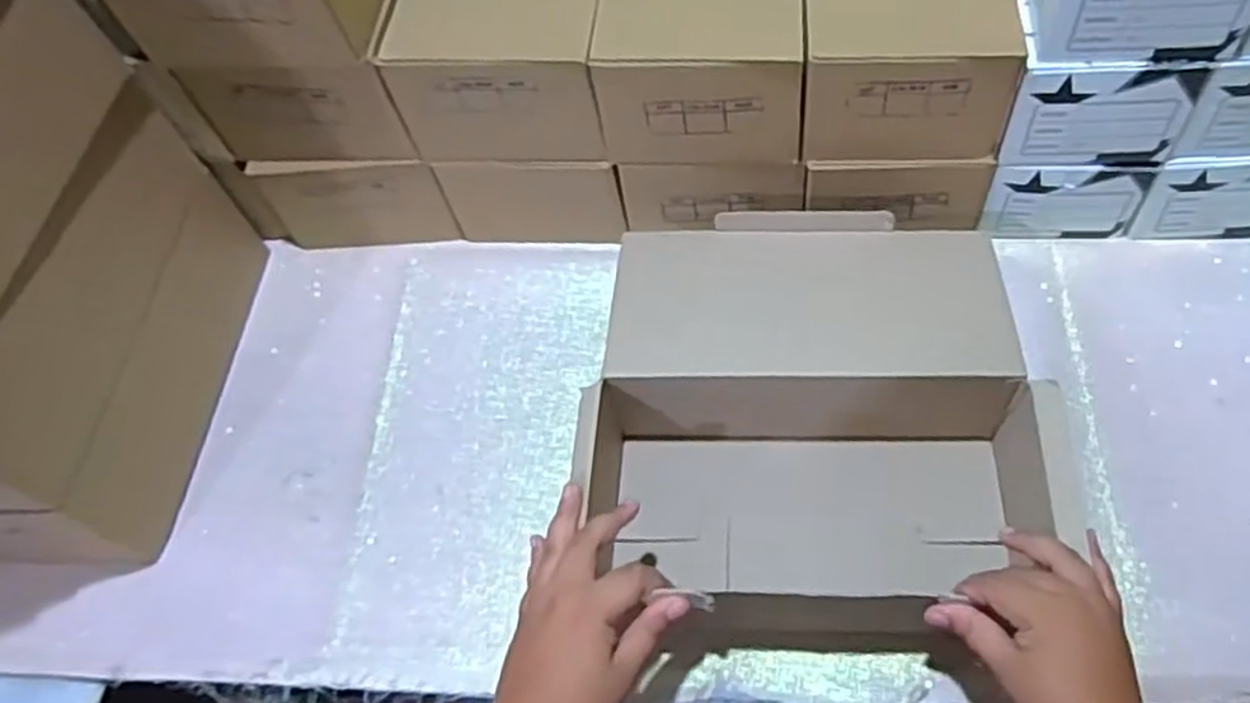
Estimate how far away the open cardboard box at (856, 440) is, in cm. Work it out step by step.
Edge pixels: (571, 473), (1076, 473)
Physical size ≈ 34.6 cm
Size in pixels = 1076 - 571 = 505 px
Focal length ≈ 860 px
Distance = focal length × physical size / size in pixels = 860 × 34.6 / 505 = 58.9 cm
